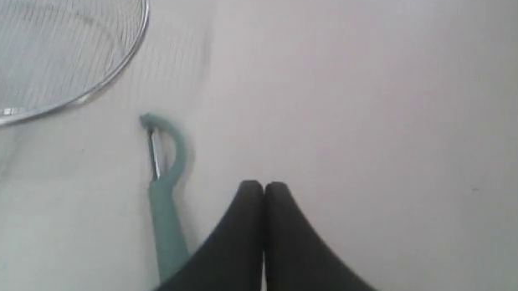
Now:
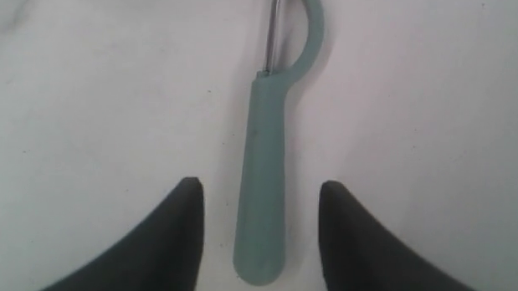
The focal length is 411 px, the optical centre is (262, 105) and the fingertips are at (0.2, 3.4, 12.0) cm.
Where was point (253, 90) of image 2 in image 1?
[150, 193]
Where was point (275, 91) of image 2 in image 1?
[164, 188]
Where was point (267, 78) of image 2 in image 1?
[156, 182]
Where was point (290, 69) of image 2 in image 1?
[170, 171]
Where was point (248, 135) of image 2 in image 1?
[153, 221]
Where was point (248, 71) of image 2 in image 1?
[145, 185]
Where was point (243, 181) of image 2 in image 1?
[155, 250]
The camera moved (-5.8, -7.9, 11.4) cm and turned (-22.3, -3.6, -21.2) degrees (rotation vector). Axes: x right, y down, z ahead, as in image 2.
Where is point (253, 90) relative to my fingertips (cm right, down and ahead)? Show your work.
Same point in image 1: (150, 193)
Lens distortion: small
Without the rotation = (150, 193) rotated by (22.3, 3.6, 21.2) degrees = (181, -7)
Disparity in y = -7 - 90 = -97 px
Pixels from centre = -7 - 105 = -112 px
Depth = (focal length · move down - pixels from centre · move ahead) / disparity = (411 · (-7.9) - (-112) · 11.4) / (-97) = (-3246.9 - (-1276.8)) / (-97) = -1970.1 / (-97) = 20.3 cm
Right of the camera = (x - centre x) · depth / focal length = (253 - 262) · 20.3 / 411 = -0.4 cm
Down from the camera = (y - centre y) · depth / focal length = (90 - 105) · 20.3 / 411 = -0.7 cm
Offset = (right, down, depth) - fingertips = (-0.4, -0.7, 20.3) - (0.2, 3.4, 12.0) = (-0.6, -4.1, 8.3) cm
Would the fingertips close on that exact spot? no
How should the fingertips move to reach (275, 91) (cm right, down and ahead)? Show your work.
Same point in image 1: (164, 188)
Lens distortion: small
Without the rotation = (164, 188) rotated by (22.3, 3.6, 21.2) degrees = (196, -7)
Disparity in y = -7 - 91 = -98 px
Pixels from centre = -7 - 105 = -112 px
Depth = (focal length · move down - pixels from centre · move ahead) / disparity = (411 · (-7.9) - (-112) · 11.4) / (-98) = (-3246.9 - (-1276.8)) / (-98) = -1970.1 / (-98) = 20.1 cm
Right of the camera = (x - centre x) · depth / focal length = (275 - 262) · 20.1 / 411 = 0.6 cm
Down from the camera = (y - centre y) · depth / focal length = (91 - 105) · 20.1 / 411 = -0.7 cm
Offset = (right, down, depth) - fingertips = (0.6, -0.7, 20.1) - (0.2, 3.4, 12.0) = (0.4, -4.1, 8.1) cm
Would the fingertips close on that exact spot? no
